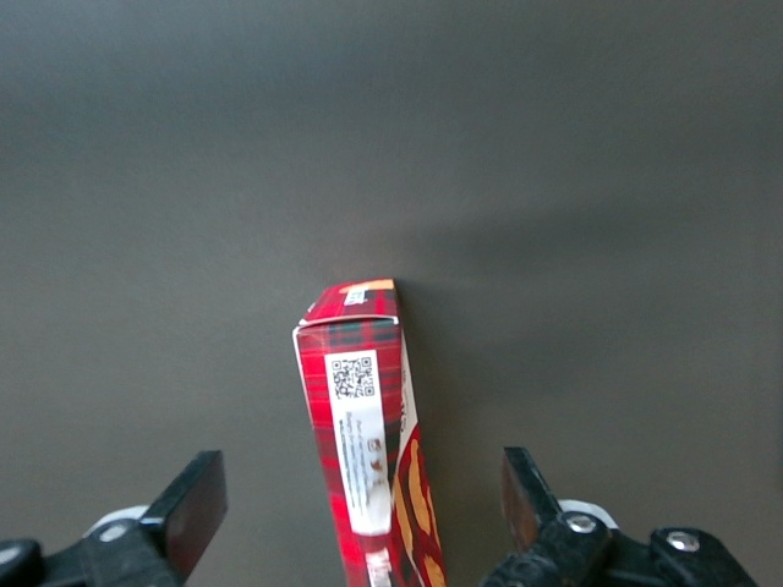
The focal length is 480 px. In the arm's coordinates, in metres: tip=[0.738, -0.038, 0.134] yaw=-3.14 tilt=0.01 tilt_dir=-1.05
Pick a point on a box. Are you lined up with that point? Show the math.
Box: at (365, 440)
Where the gripper would land: (364, 422)
Gap right in the image ≈ 0.000 m
Gap up in the image ≈ -0.008 m
Image right, in the arm's axes = (cos(yaw), sin(yaw)) = (cos(-3.14), sin(-3.14)) = (-1.000, -0.002)
Image up, in the arm's axes = (-sin(yaw), cos(yaw)) = (0.002, -1.000)
Move = gap right * image right + gap up * image up = 0.000 * (-1.000, -0.002) + (-0.008) * (0.002, -1.000) = (0.000, 0.008) m
Goal = tip + move = (0.738, -0.038) + (0.000, 0.008) = (0.738, -0.030) m
Distance to move = sqrt(0.000^2 + 0.008^2) = 0.008 m
Lined up (within 0.02 m)? 0.008 < 0.02, so yes
